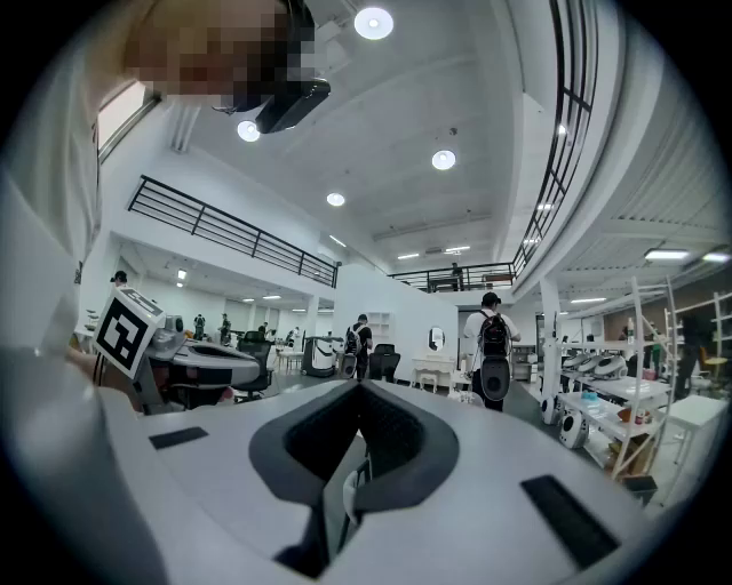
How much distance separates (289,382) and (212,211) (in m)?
4.395

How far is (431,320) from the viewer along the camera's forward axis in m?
4.264

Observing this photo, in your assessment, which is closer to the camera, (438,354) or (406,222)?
(438,354)

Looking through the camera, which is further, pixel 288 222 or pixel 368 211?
pixel 368 211

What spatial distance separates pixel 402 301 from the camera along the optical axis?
470.0cm

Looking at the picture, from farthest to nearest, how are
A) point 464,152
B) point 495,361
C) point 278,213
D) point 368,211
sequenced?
point 368,211 > point 278,213 > point 464,152 > point 495,361

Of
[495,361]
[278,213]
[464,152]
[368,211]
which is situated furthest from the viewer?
[368,211]

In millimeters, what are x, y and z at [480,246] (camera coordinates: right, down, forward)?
(6055, -2500, 7512)

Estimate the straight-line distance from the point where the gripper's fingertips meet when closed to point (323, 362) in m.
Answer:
4.684

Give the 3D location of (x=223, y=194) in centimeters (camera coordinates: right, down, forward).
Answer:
(-350.8, -258.1, 333.1)

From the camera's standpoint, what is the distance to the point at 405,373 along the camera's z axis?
418.6cm

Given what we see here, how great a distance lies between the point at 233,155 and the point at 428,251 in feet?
29.128

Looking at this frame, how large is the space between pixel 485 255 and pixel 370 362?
8796 mm

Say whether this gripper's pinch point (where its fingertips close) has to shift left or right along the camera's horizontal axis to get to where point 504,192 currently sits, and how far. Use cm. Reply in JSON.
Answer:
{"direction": "right", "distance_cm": 424.0}

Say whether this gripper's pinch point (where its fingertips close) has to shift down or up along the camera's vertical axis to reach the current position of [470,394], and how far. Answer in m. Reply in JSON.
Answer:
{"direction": "down", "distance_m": 0.615}

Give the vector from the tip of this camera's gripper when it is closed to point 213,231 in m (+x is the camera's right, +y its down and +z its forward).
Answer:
(-3.348, -1.517, 2.966)

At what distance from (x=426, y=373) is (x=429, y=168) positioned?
18.501 feet

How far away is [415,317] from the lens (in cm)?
444.8

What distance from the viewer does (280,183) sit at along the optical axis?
15.261ft

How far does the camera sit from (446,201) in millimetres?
5397

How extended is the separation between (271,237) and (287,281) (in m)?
1.308

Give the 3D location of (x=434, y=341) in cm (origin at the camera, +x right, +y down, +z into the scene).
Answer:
(185.0, 115.6, 410.2)

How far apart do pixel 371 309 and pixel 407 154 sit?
179.43 inches

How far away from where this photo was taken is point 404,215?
6403 millimetres

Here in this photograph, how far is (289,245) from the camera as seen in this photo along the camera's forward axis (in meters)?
4.773

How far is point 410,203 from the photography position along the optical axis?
5.760 meters

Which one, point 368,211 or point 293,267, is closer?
point 293,267
